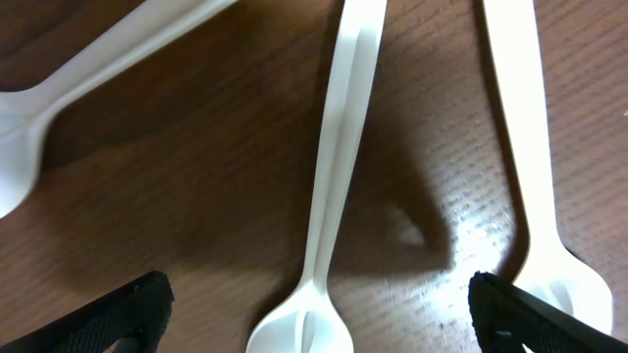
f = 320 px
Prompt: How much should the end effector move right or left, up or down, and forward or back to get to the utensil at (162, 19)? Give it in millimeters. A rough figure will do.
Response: Left by 40 millimeters / up by 73 millimeters / forward by 23 millimeters.

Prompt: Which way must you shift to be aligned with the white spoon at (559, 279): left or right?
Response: Right.

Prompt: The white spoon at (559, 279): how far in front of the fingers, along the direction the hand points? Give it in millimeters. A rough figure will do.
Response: Roughly 7 millimeters.

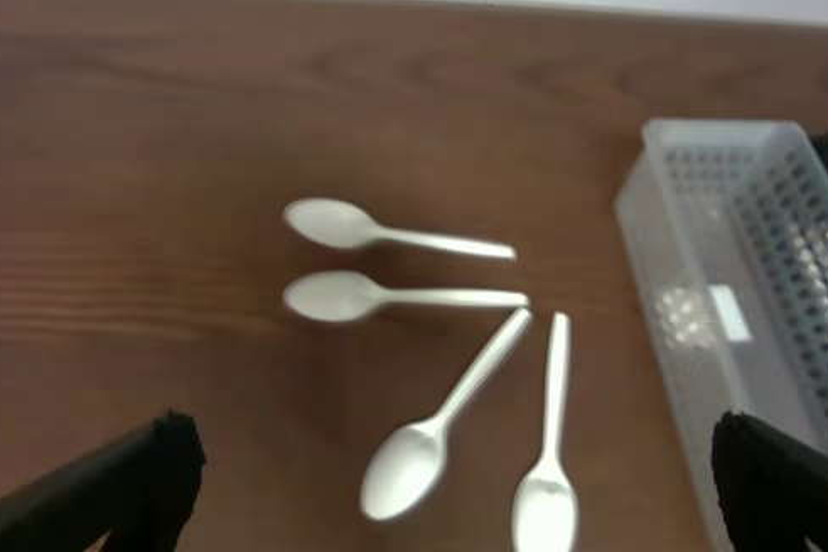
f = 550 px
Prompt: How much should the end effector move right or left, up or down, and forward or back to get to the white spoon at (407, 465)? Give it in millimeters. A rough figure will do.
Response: Left by 26 millimeters / down by 193 millimeters / forward by 171 millimeters.

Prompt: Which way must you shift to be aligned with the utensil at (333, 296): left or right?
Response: Left.

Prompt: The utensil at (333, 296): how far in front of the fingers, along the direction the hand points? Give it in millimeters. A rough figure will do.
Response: Roughly 256 millimeters.

